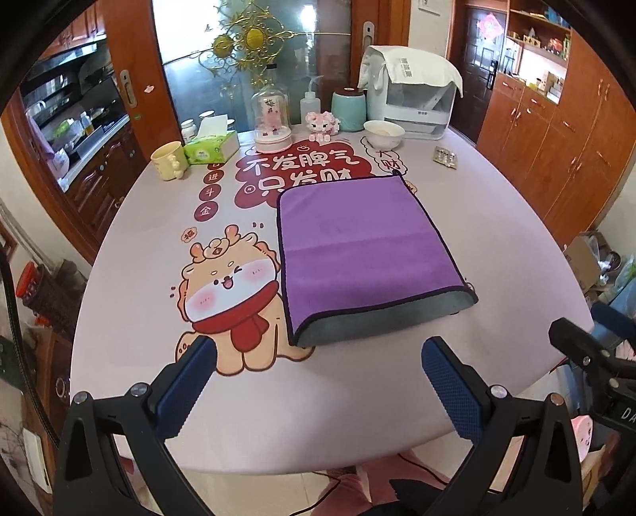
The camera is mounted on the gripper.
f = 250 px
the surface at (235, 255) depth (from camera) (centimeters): 40.1
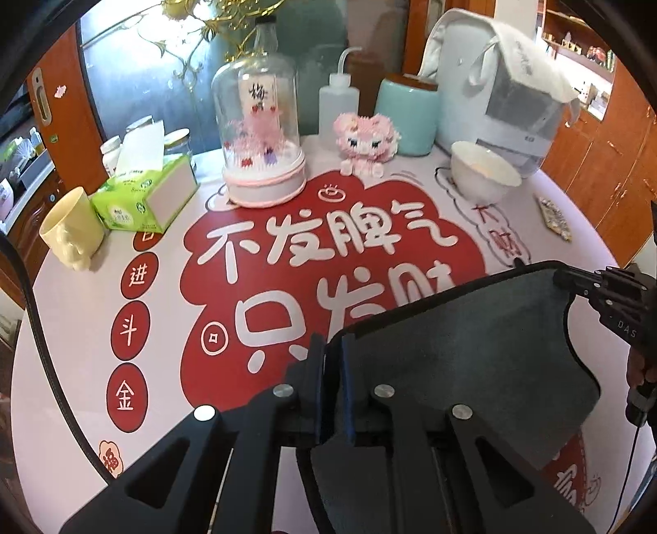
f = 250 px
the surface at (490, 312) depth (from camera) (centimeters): 17.7
